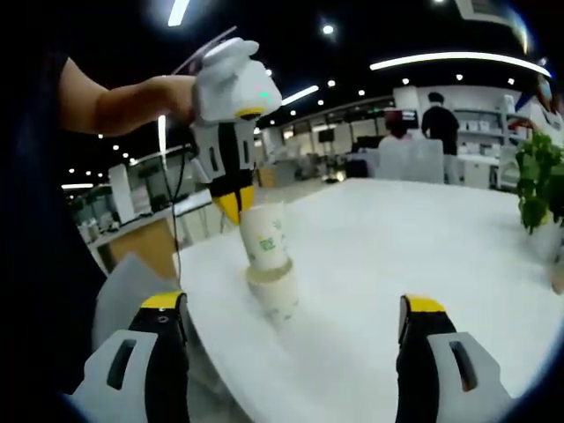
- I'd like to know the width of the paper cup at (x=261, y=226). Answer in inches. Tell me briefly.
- In reality, the paper cup at (x=261, y=226) is 2.1 inches wide.
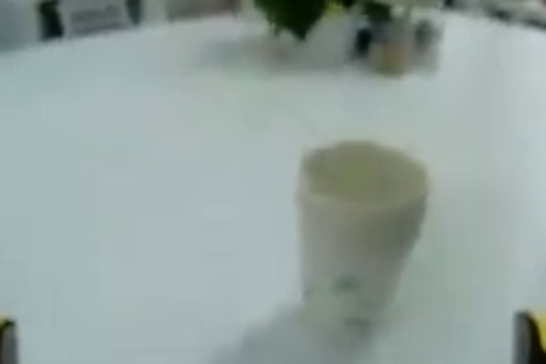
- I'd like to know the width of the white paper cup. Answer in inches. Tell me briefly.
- In reality, the white paper cup is 2.4 inches wide.
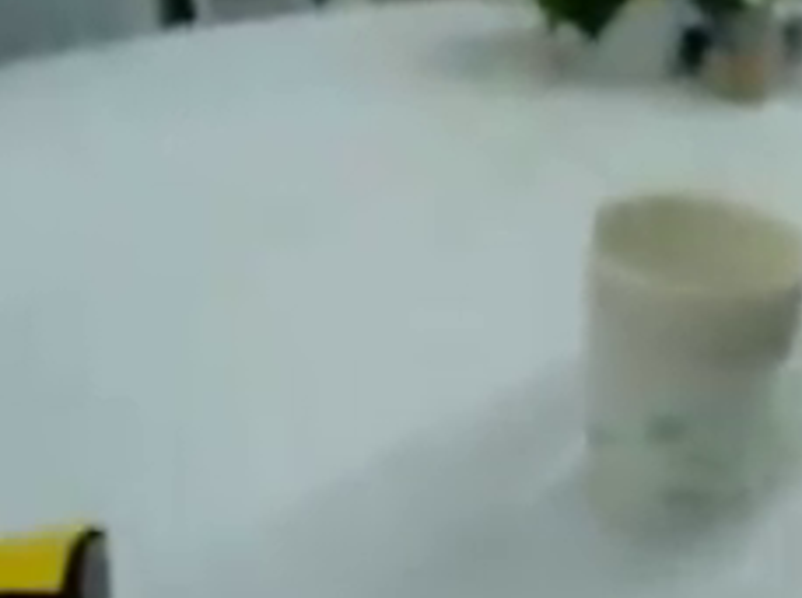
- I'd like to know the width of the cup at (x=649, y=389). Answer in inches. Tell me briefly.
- In reality, the cup at (x=649, y=389) is 2.5 inches wide.
